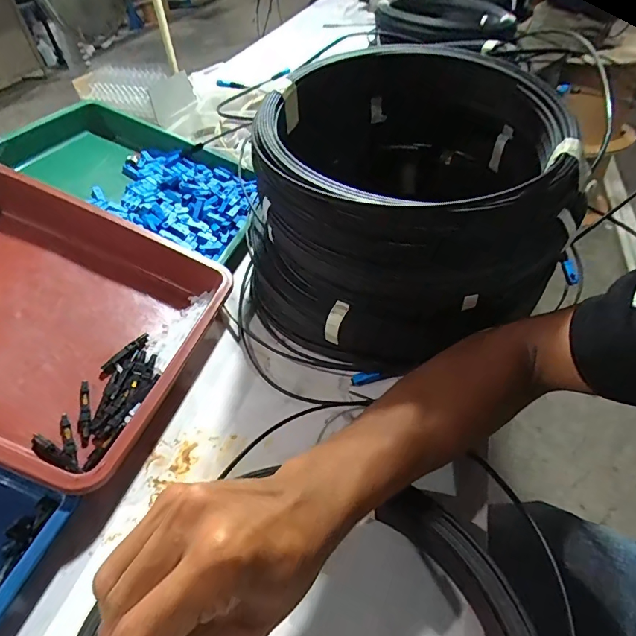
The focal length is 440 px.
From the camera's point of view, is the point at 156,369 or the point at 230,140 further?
the point at 230,140

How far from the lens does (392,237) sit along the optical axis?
11.66 inches

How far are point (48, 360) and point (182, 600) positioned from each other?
1.091 ft

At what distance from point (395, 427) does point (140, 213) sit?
17.56 inches

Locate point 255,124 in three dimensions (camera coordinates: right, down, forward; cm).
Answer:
(-5.0, -15.7, 35.5)

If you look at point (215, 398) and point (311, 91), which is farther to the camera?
point (311, 91)

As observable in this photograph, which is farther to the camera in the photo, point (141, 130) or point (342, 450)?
point (141, 130)

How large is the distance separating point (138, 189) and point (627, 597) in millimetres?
693

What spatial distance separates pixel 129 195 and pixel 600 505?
113.6 centimetres

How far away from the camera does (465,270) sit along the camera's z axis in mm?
316

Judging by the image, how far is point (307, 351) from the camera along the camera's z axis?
444 mm

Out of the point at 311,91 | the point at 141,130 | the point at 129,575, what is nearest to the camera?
the point at 129,575

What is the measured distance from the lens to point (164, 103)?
2.262ft

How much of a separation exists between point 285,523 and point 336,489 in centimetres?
4.4

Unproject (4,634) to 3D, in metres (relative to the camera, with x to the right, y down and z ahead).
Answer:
(-0.208, 0.209, 0.290)

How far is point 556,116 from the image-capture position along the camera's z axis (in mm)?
359

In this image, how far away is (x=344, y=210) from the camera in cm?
29.5

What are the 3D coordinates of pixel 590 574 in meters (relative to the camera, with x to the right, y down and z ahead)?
(0.246, 0.232, 0.395)

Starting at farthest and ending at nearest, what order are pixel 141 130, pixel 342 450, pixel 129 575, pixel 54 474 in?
pixel 141 130 > pixel 54 474 > pixel 342 450 > pixel 129 575

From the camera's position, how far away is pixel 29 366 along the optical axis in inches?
16.11

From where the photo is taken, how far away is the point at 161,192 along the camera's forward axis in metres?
0.599

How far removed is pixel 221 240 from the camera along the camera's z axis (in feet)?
1.841

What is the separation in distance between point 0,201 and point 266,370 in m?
0.363
